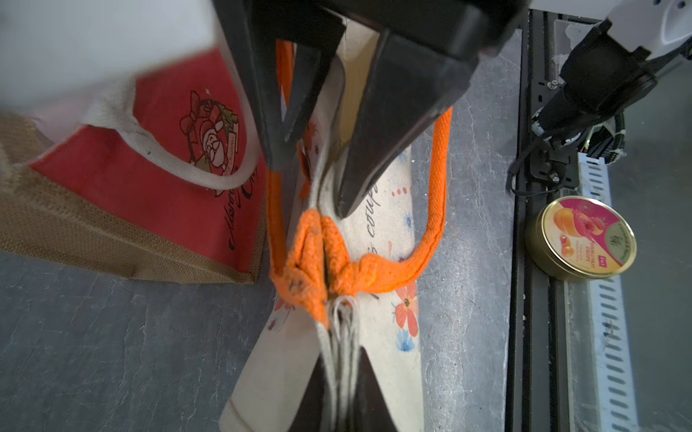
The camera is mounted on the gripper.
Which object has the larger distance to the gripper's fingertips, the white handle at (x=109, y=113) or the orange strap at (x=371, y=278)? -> the white handle
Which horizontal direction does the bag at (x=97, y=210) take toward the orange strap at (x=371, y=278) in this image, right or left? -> right
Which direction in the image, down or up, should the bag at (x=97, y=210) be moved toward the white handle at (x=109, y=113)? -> up
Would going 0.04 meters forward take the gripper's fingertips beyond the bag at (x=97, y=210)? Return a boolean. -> false
